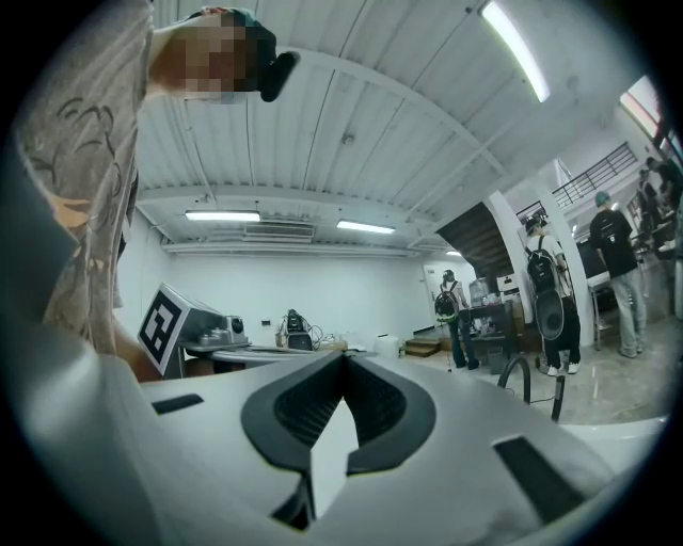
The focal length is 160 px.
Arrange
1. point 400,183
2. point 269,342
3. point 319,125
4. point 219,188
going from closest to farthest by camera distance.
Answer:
1. point 319,125
2. point 219,188
3. point 400,183
4. point 269,342

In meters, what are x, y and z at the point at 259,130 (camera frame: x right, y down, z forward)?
(-0.859, -1.451, 1.246)

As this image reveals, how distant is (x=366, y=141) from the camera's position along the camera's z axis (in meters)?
1.553

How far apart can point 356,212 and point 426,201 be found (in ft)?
4.394

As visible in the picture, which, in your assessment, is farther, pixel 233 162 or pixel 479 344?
pixel 479 344

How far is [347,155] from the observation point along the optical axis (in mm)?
1717

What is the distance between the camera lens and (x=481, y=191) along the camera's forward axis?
208.1cm

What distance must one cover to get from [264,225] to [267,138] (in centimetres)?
150.9

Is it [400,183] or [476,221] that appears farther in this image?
[476,221]

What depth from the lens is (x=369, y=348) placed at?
3432 mm

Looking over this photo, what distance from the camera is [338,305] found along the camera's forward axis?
354.9 cm

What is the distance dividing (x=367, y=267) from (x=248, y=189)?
10.264ft

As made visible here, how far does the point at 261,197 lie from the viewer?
1979 millimetres

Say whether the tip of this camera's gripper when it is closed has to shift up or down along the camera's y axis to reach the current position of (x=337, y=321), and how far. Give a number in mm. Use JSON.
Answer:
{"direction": "down", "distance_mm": 1064}

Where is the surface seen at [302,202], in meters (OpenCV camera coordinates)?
(-0.581, -0.988, 2.188)

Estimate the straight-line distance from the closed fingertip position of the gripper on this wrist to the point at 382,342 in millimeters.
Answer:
3526

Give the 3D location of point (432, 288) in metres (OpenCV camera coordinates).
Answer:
(2.822, 0.568, 4.669)

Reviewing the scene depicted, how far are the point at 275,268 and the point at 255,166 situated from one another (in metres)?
2.136

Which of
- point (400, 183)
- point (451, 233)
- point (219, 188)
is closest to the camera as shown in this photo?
point (219, 188)

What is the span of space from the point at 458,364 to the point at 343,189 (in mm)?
3175

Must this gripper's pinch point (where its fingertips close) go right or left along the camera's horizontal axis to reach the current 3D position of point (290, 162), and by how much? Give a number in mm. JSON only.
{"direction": "left", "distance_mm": 635}

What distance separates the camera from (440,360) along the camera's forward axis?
2394mm

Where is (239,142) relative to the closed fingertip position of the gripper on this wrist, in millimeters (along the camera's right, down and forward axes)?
(-1120, -1453, 1196)

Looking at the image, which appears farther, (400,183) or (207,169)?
(400,183)

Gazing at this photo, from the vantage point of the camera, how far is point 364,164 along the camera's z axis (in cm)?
188.7

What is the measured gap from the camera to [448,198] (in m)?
2.613

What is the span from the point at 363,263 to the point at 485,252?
3169 mm
